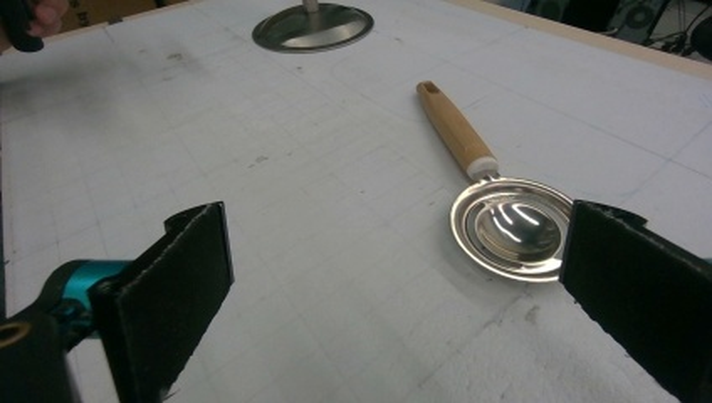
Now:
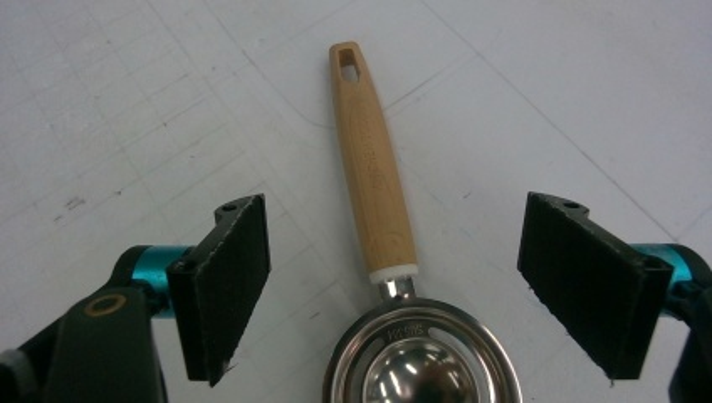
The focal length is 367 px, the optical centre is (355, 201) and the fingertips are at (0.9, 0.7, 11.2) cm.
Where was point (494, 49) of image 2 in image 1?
[516, 86]
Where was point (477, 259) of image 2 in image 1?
[536, 173]
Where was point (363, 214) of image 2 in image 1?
[457, 141]
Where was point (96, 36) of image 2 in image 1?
[269, 92]
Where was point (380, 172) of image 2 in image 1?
[463, 121]
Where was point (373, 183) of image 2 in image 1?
[461, 126]
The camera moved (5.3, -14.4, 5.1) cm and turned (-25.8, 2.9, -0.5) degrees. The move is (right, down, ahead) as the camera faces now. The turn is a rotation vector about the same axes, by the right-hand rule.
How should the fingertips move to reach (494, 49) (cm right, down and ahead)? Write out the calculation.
Same point in image 1: (516, 86)
Lens distortion: small
Without the rotation = (516, 86) rotated by (25.8, -2.9, 0.5) degrees = (541, -135)
Disparity in y = -135 - 49 = -184 px
Pixels from centre = -135 - 201 = -336 px
Depth = (focal length × move down - pixels from centre × move ahead) / disparity = (367 × (-14.4) - (-336) × 5.1) / (-184) = (-5284.8 - (-1713.6)) / (-184) = -3571.2 / (-184) = 19.4 cm
Right of the camera = (x - centre x) × depth / focal length = (494 - 355) × 19.4 / 367 = 7.3 cm
Down from the camera = (y - centre y) × depth / focal length = (49 - 201) × 19.4 / 367 = -8.0 cm
Offset = (right, down, depth) - fingertips = (7.3, -8.0, 19.4) - (0.9, 0.7, 11.2) = (6.4, -8.7, 8.2) cm
Would closing now pinch that exact spot? no
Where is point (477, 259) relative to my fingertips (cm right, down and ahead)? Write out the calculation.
Same point in image 1: (536, 173)
Lens distortion: small
Without the rotation = (536, 173) rotated by (25.8, -2.9, 0.5) degrees = (539, -7)
Disparity in y = -7 - 259 = -266 px
Pixels from centre = -7 - 201 = -208 px
Depth = (focal length × move down - pixels from centre × move ahead) / disparity = (367 × (-14.4) - (-208) × 5.1) / (-266) = (-5284.8 - (-1060.8)) / (-266) = -4224 / (-266) = 15.9 cm
Right of the camera = (x - centre x) × depth / focal length = (477 - 355) × 15.9 / 367 = 5.3 cm
Down from the camera = (y - centre y) × depth / focal length = (259 - 201) × 15.9 / 367 = 2.5 cm
Offset = (right, down, depth) - fingertips = (5.3, 2.5, 15.9) - (0.9, 0.7, 11.2) = (4.4, 1.8, 4.7) cm
Would closing now pinch that exact spot? no
